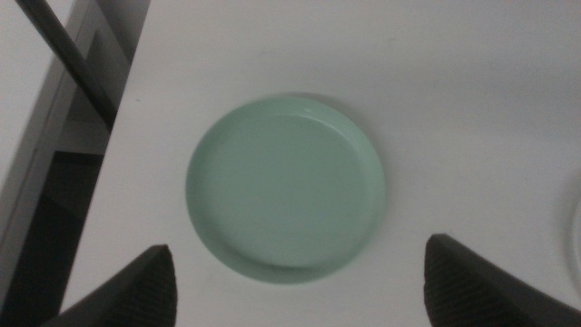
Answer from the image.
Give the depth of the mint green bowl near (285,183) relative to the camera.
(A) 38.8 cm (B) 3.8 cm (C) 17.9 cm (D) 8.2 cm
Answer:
A
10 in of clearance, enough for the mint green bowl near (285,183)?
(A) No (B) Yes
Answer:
B
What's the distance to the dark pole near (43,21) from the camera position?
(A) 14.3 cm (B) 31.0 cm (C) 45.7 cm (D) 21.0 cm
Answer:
B
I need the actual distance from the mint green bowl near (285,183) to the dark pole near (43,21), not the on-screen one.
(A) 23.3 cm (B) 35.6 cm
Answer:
A
